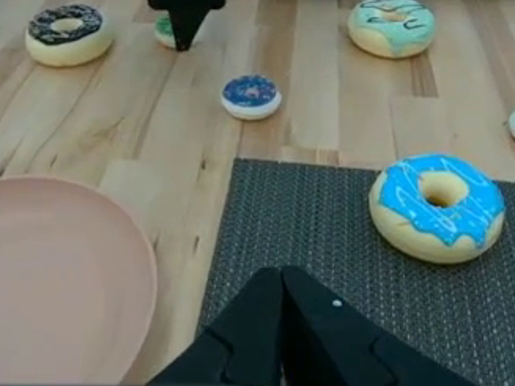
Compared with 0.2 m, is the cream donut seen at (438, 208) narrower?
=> yes
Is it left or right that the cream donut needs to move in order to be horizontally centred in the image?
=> left
